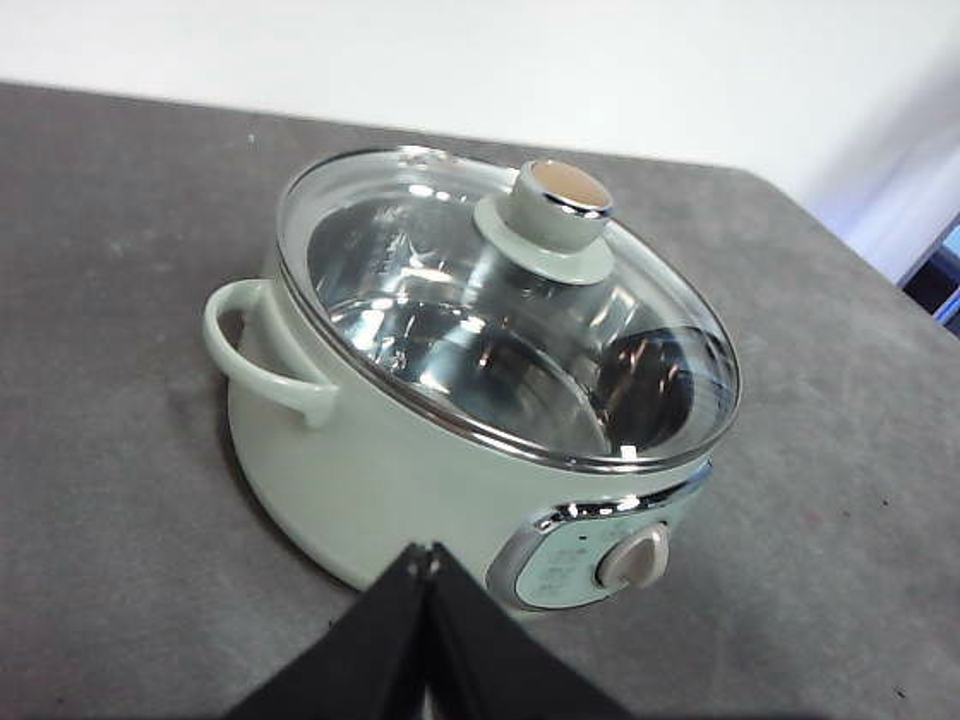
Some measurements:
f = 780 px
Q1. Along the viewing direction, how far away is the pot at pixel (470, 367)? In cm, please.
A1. ~47.5 centimetres

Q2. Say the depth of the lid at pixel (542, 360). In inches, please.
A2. ~18.4 inches

